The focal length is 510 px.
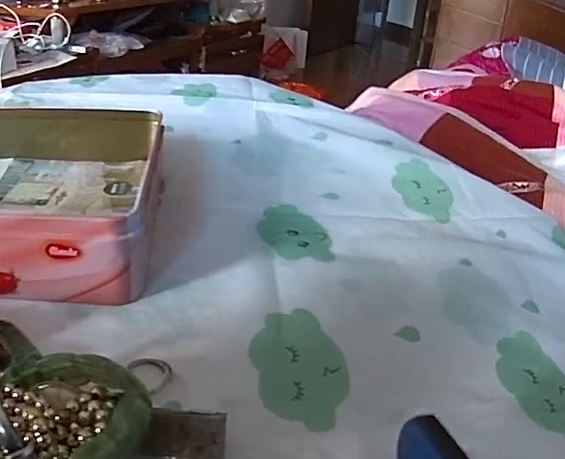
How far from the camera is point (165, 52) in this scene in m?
1.666

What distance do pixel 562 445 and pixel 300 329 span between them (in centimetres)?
13.5

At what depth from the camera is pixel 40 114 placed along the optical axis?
315mm

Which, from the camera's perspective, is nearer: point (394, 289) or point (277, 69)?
point (394, 289)

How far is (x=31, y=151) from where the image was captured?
13.07 inches

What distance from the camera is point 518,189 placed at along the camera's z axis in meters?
0.548

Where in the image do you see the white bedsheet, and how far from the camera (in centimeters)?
[363, 290], 26.4 centimeters

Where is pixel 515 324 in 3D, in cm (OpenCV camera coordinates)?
(12.9, 4.8, 25.2)

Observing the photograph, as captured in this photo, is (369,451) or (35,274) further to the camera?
(35,274)

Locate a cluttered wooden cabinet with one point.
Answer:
(115, 26)

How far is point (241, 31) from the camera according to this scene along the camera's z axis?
199.3cm

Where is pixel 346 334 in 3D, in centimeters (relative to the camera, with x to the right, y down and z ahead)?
(3.1, 4.9, 23.5)

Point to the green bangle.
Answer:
(126,412)

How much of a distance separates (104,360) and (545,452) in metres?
0.182

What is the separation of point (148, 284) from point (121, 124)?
0.138m

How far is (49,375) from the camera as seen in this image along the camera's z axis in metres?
0.157

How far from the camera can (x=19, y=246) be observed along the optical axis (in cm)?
20.4

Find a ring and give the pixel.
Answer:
[166,368]

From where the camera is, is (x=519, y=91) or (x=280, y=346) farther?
(x=519, y=91)

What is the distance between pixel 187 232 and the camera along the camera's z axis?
0.951 feet

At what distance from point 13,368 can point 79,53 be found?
53.11 inches
